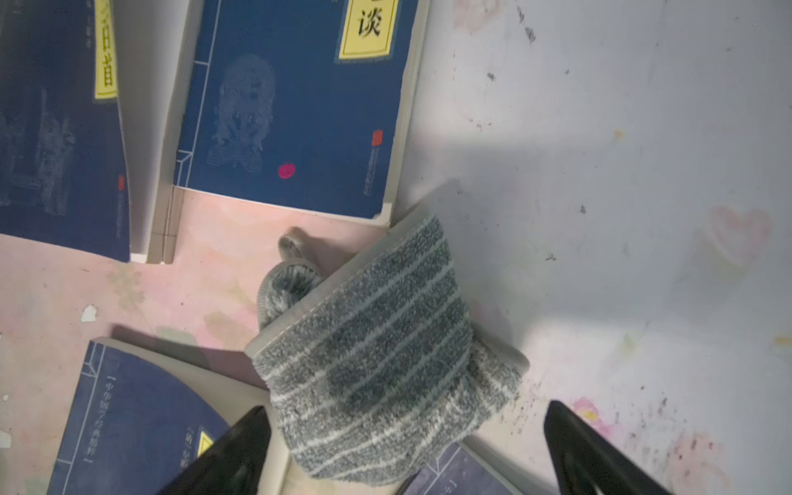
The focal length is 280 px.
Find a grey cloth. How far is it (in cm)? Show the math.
Pixel: (368, 342)
Endpoints: (276, 412), (462, 297)
Apparent span = √((462 − 276)² + (412 − 297)²) = 219 px
Real span ≈ 9.7 cm
Depth = focal length × real span ÷ apparent span = 280 × 9.7 ÷ 219 = 12.4 cm
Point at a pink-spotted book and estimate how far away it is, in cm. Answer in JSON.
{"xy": [300, 107], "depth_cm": 15.7}
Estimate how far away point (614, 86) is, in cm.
16.3
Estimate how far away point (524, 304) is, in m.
0.16
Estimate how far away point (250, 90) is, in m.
0.16
